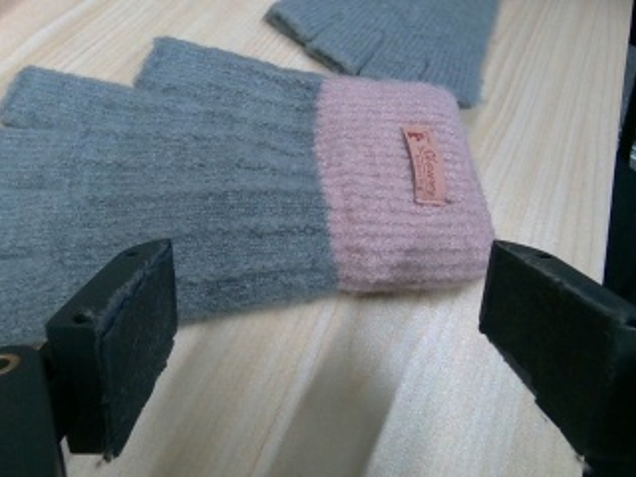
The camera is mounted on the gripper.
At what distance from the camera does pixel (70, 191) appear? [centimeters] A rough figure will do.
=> approximately 13cm
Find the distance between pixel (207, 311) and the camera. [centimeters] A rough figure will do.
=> approximately 12cm
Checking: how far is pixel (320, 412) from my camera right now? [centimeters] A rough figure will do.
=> approximately 12cm
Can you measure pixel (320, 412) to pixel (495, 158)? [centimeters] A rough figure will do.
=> approximately 12cm
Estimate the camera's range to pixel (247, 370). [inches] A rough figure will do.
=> approximately 5in
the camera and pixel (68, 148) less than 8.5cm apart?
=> nope
